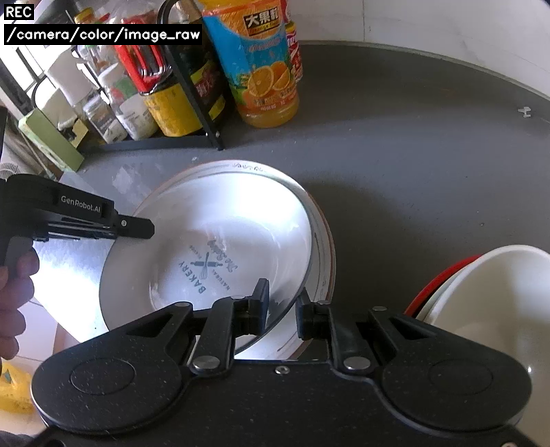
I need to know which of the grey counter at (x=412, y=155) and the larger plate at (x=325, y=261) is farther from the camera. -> grey counter
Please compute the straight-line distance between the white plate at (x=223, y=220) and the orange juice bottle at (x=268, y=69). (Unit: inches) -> 6.4
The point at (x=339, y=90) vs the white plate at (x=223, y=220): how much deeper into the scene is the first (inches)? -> 4.5
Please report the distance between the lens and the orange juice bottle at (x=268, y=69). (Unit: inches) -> 8.8
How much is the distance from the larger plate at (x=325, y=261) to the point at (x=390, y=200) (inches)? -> 4.7
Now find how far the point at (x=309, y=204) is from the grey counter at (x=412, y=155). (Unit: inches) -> 6.4
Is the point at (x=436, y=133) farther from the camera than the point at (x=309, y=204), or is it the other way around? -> point at (x=436, y=133)
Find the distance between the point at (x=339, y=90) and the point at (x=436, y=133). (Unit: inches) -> 5.7
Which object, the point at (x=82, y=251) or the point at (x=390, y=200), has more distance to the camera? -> point at (x=82, y=251)
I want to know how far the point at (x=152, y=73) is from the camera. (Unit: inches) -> 8.5
